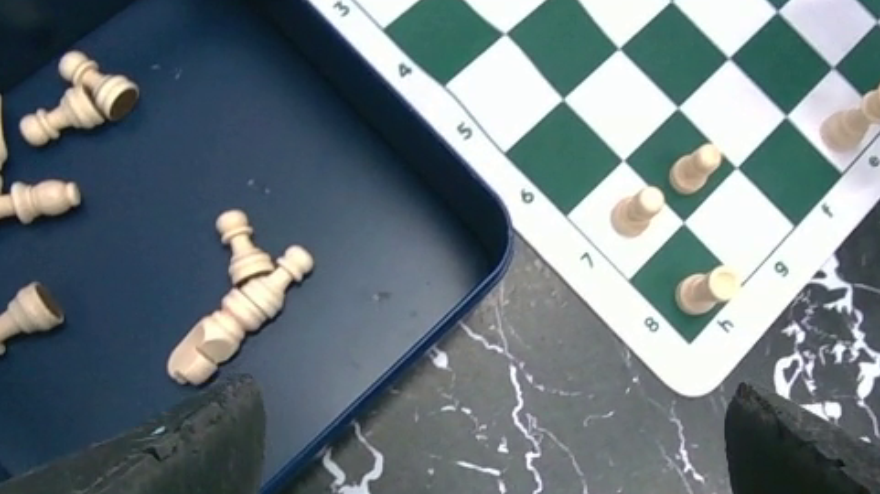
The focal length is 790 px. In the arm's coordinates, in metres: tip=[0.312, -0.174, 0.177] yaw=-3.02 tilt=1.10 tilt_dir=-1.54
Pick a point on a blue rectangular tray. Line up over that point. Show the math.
Blue rectangular tray: pixel (269, 130)
Where the gripper would land: (417, 435)
Error right in the image ≈ -0.063 m
Error up in the image ≈ 0.119 m
Image right, in the arm's axes = (cos(yaw), sin(yaw)) = (cos(-3.02), sin(-3.02)) = (-0.993, -0.121)
Image up, in the arm's axes = (-sin(yaw), cos(yaw)) = (0.121, -0.993)
Move = error right * image right + error up * image up = -0.063 * (-0.993, -0.121) + 0.119 * (0.121, -0.993) = (0.077, -0.111) m
Target = tip + move = (0.312, -0.174) + (0.077, -0.111) = (0.389, -0.285) m
Distance to move = sqrt(0.077^2 + (-0.111)^2) = 0.135 m
Already lined up (within 0.02 m)? 0.135 >= 0.02, so no
